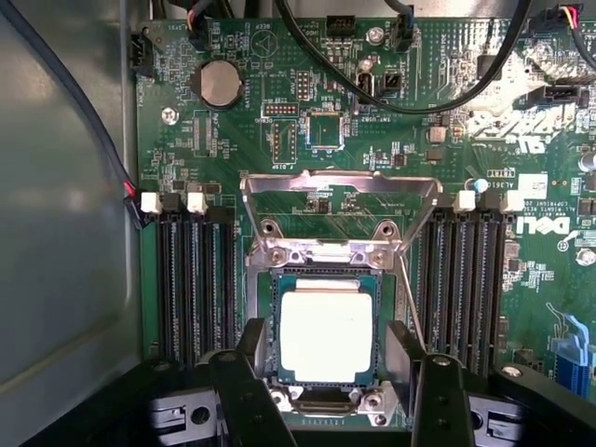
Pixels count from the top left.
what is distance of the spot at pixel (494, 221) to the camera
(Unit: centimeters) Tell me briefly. I'd estimate 16.1 centimeters.
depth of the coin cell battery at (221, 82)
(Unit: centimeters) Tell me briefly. About 16.6 centimeters.
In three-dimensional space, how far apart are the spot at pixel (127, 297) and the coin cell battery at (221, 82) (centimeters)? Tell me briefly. I'd say 11.0 centimeters.
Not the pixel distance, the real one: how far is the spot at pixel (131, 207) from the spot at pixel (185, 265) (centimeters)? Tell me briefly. Roughly 3.6 centimeters in a straight line.
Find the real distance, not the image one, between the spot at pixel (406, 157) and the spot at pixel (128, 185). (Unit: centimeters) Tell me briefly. Roughly 12.7 centimeters in a straight line.
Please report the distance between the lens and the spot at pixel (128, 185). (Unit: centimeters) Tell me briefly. 16.3 centimeters or so.
